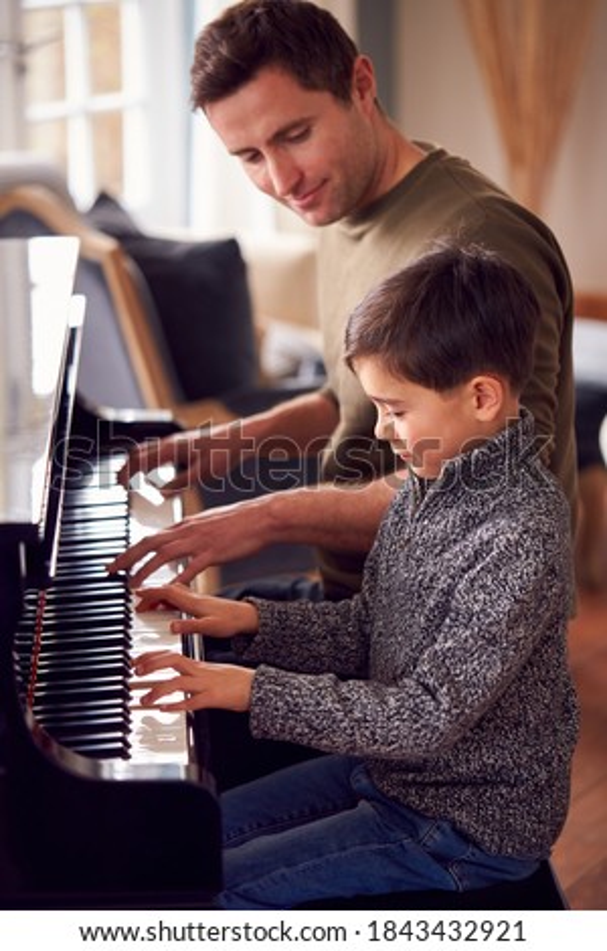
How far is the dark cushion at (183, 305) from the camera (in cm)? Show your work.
Endpoints: (105, 193), (214, 399)
True span ≈ 38.2 cm
Span in pixels = √((214 − 105)² + (399 − 193)²) = 233 px
Focal length ≈ 2160 px
Distance from the camera = focal length × true span ÷ span in pixels = 2160 × 38.2 ÷ 233 = 354.1 cm
